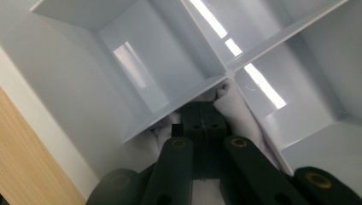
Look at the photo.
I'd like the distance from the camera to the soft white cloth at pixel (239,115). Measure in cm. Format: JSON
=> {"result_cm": 8.8}
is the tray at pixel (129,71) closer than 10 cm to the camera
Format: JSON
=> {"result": false}
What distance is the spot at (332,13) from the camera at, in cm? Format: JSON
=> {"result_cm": 8.8}
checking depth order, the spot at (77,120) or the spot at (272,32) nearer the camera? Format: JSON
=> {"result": "spot at (77,120)"}
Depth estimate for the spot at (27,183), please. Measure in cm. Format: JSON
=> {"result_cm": 16.7}
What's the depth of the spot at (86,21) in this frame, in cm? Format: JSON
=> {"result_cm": 11.1}
